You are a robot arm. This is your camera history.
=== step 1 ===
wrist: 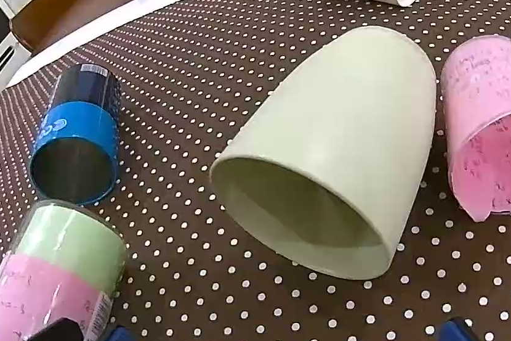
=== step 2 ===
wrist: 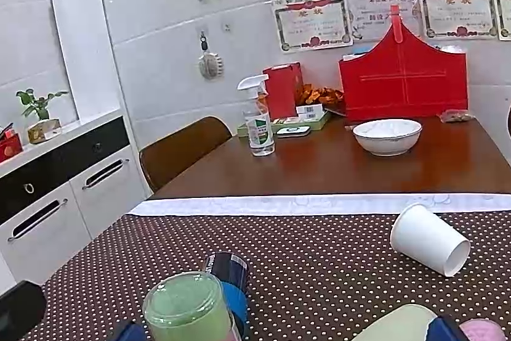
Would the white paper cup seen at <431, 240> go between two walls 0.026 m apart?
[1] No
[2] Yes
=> 1
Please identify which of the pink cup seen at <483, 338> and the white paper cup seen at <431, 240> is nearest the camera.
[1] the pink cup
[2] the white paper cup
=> 1
